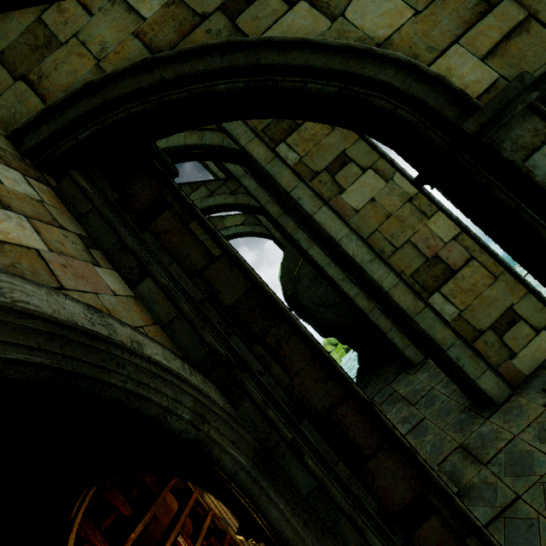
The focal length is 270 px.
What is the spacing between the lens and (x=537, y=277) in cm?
286

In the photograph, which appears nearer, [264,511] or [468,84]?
[264,511]

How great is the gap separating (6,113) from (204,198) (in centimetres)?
889

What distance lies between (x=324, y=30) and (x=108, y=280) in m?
3.33

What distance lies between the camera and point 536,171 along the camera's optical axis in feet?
7.81

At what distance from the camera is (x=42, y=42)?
3172 millimetres

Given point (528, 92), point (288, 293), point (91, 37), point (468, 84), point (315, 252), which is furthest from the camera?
point (288, 293)

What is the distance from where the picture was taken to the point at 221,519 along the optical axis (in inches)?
240

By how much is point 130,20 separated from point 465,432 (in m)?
9.15

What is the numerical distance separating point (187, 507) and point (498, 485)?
5.83 metres

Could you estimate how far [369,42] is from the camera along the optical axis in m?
2.79

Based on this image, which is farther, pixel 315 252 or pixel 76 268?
pixel 315 252

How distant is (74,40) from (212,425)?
173 inches

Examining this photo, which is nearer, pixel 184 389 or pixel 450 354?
pixel 184 389

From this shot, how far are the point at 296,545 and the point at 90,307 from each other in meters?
2.39

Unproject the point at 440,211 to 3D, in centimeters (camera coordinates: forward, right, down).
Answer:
(666, 409, -151)

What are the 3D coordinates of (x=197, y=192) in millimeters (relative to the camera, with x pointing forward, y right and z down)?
(11922, -3297, -3521)

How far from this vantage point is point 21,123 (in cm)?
296

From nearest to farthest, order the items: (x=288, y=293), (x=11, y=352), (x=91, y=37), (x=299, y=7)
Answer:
(x=11, y=352), (x=299, y=7), (x=91, y=37), (x=288, y=293)

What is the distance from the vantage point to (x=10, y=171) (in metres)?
2.50

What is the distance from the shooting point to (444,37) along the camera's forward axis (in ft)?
8.93

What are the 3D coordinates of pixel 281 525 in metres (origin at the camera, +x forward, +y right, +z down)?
(2.16, 0.06, 1.99)

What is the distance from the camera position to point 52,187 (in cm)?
302
